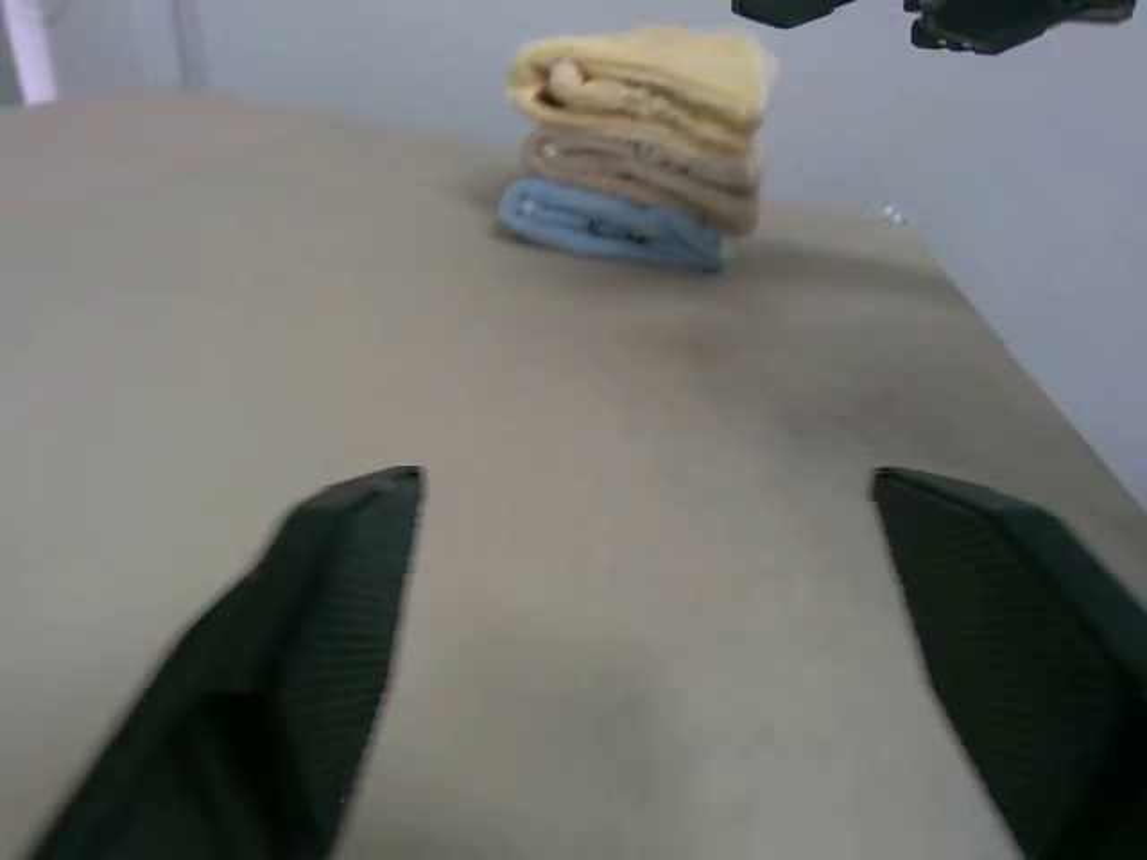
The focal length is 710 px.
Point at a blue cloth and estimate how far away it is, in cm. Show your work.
Pixel: (613, 223)
Edges: (501, 203), (723, 252)
Size in the image = √((723 − 501)² + (252 − 203)²) = 227 px
Physical size ≈ 14.1 cm
Depth = focal length × physical size / size in the image = 710 × 14.1 / 227 = 44.1 cm
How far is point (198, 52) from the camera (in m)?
0.789
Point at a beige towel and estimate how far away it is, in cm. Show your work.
Pixel: (633, 165)
Edges: (524, 161), (756, 198)
Size in the image = √((756 − 524)² + (198 − 161)²) = 235 px
Physical size ≈ 14.1 cm
Depth = focal length × physical size / size in the image = 710 × 14.1 / 235 = 42.6 cm
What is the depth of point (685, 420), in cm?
28.8
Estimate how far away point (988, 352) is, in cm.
39.4
